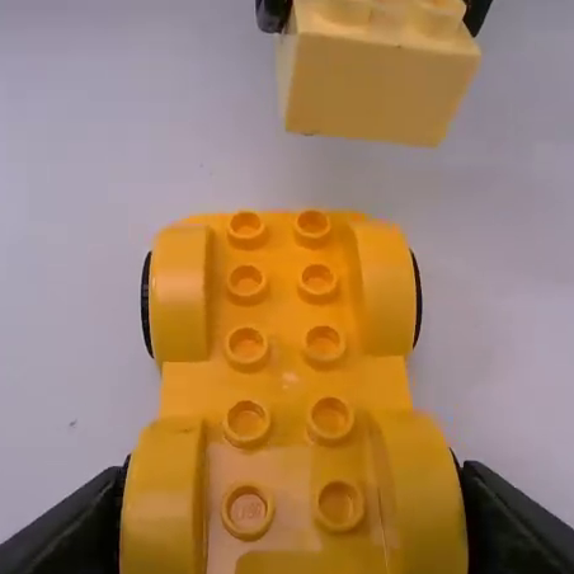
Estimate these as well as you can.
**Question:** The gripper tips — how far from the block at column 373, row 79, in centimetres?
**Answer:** 7.7 centimetres

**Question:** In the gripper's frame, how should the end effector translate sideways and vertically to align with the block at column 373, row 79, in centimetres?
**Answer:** 1.4 centimetres to the right, 7.1 centimetres up

